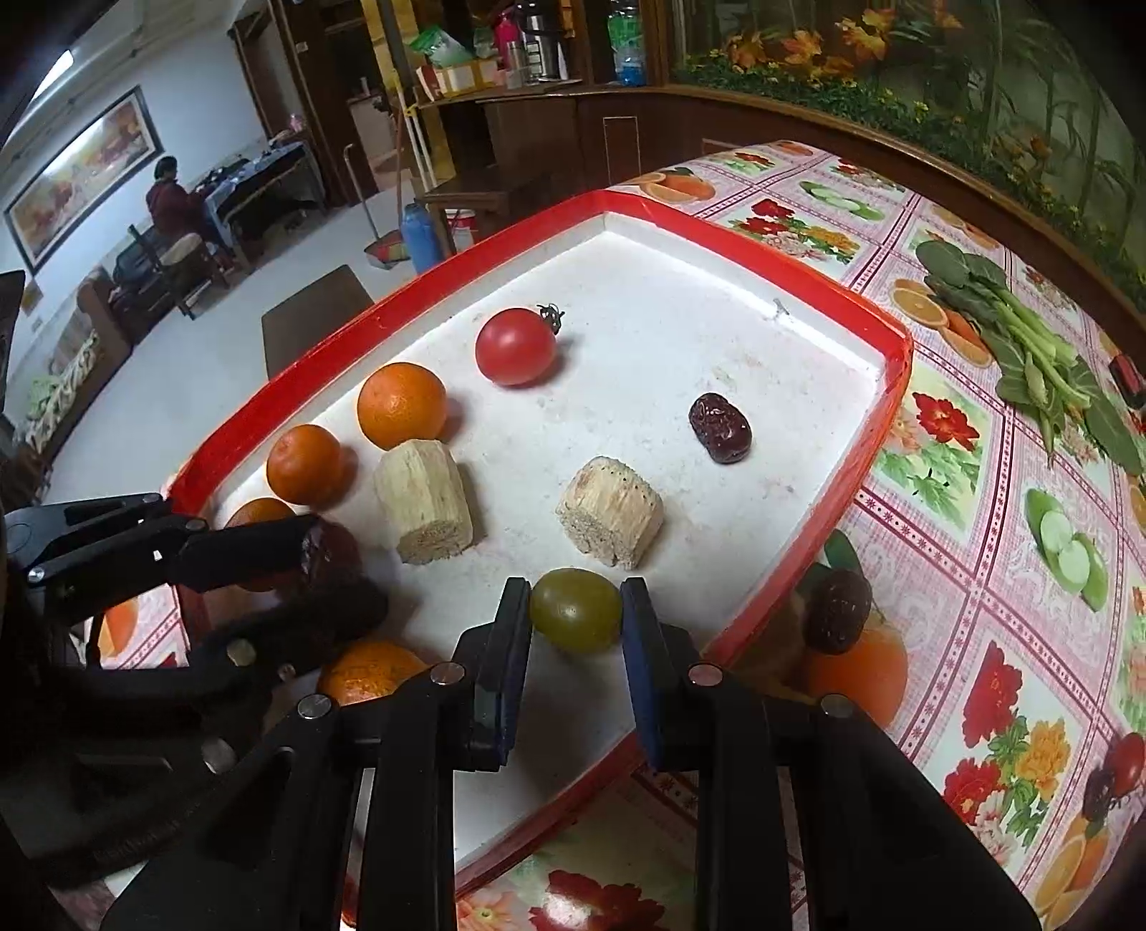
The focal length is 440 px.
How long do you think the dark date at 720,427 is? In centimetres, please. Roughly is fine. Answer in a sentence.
The object referred to as the dark date at 720,427 is roughly 3 centimetres long.
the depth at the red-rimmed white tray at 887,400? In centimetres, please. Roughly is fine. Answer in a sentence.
In this image, the depth of the red-rimmed white tray at 887,400 is roughly 13 centimetres.
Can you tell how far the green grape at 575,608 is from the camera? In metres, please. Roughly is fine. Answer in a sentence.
From where the picture was taken, the green grape at 575,608 is about 0.11 metres away.
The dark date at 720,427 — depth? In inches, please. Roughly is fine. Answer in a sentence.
The camera sees the dark date at 720,427 at a depth of 6 inches.
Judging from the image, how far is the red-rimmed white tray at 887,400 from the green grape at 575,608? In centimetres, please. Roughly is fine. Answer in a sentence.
The straight-line distance between the red-rimmed white tray at 887,400 and the green grape at 575,608 is 14 centimetres.
